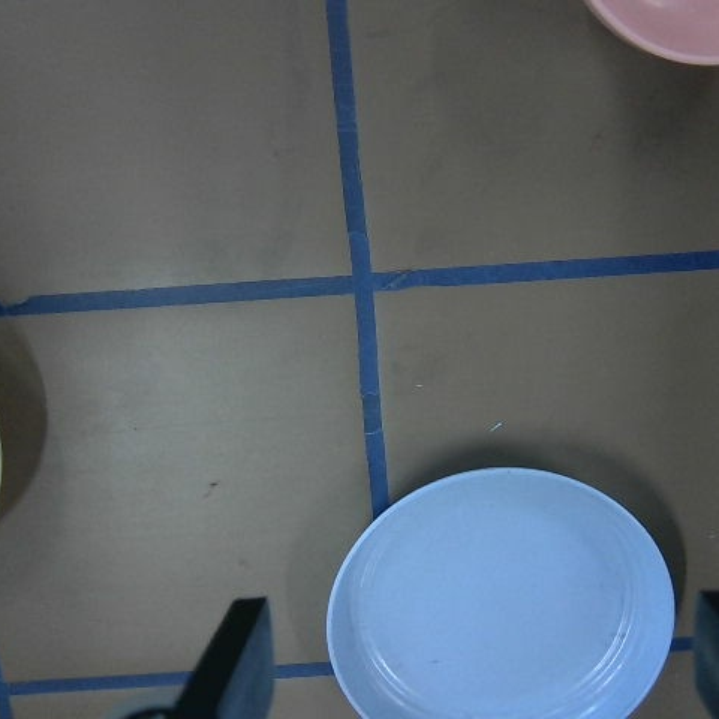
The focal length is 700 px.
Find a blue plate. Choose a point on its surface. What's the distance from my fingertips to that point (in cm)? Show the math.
Where the fingertips would meet: at (478, 610), depth ≈ 16.0 cm
Blue plate: at (505, 595), depth ≈ 41.7 cm
Ahead = object depth - fingertip depth = 41.7 - 16.0 = 25.7 cm
Right of the fingertips ≈ 3.5 cm
Down from the fingertips ≈ 8.4 cm
Distance = sqrt(ahead^2 + right^2 + down^2) = sqrt(25.7^2 + 3.5^2 + 8.4^2) = 27.3 cm
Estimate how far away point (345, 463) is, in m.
0.395
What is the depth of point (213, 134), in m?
0.346
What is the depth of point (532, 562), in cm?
41.2
